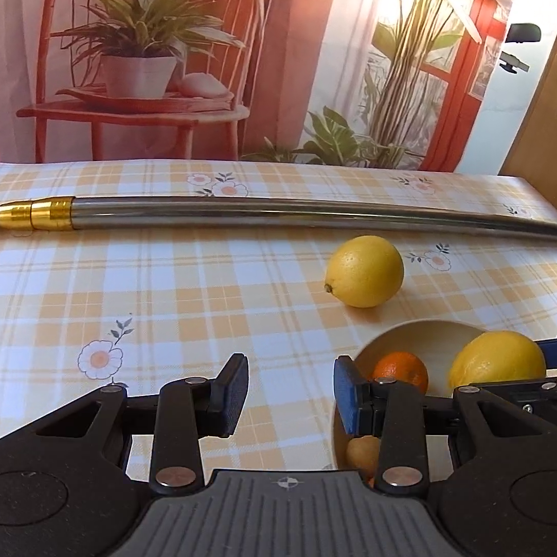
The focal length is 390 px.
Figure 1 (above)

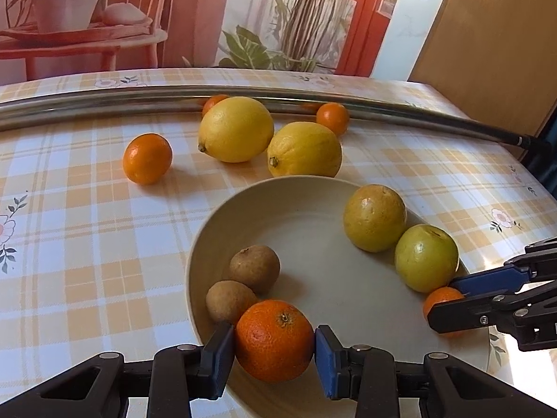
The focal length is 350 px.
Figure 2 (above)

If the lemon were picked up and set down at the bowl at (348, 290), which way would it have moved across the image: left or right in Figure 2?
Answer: right
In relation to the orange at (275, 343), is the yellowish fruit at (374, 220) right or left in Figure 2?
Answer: right
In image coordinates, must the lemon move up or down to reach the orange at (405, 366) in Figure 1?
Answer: down
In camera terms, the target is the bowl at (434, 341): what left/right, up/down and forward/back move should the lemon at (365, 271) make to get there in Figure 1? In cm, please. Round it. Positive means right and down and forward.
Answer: (5, 5, -1)
